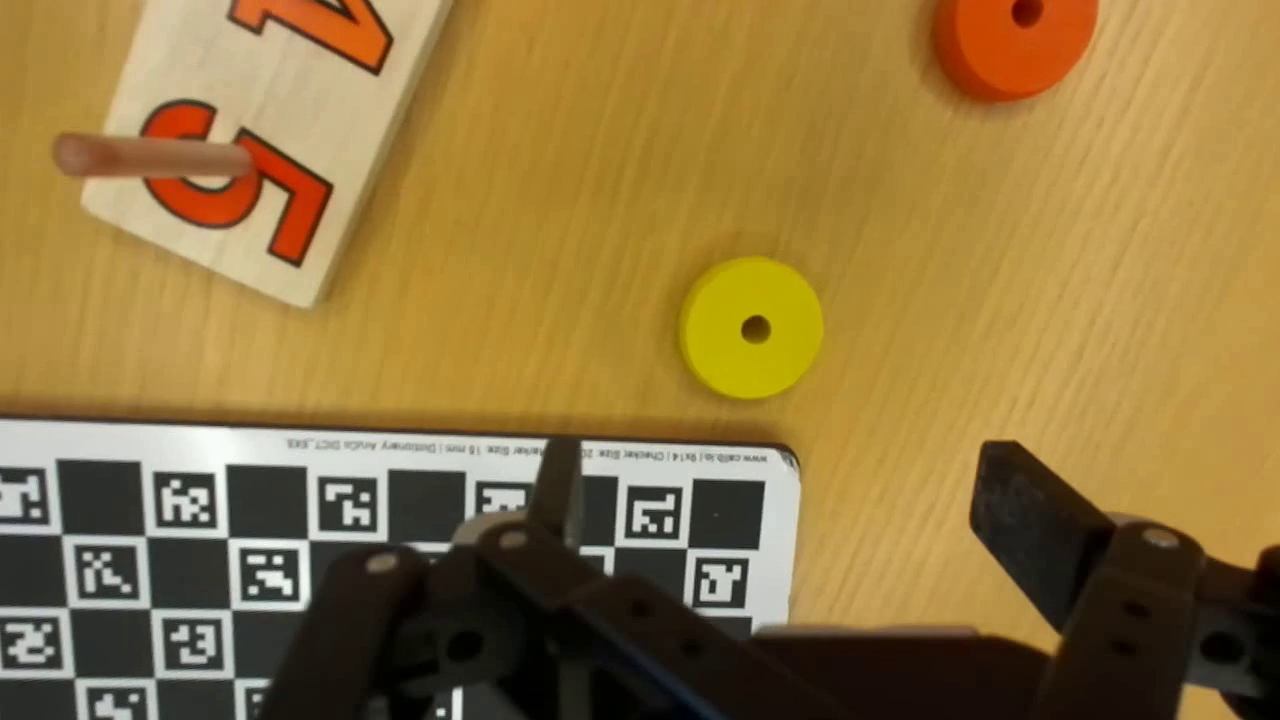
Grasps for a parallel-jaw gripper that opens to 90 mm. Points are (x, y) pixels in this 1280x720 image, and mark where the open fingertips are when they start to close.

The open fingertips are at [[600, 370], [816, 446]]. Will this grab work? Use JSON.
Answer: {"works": false, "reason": "slips"}

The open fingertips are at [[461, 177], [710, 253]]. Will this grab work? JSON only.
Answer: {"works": false, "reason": "finger_hits_object"}

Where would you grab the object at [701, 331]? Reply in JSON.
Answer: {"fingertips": [[632, 283], [853, 363]]}

